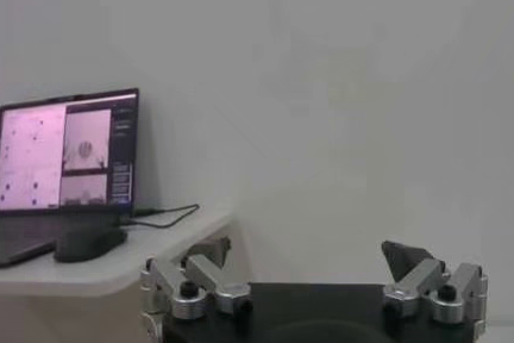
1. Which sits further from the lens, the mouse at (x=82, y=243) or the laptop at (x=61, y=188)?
the laptop
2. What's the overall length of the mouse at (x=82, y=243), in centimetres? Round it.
approx. 9 cm
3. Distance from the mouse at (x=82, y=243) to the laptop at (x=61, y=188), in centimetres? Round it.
approx. 35 cm
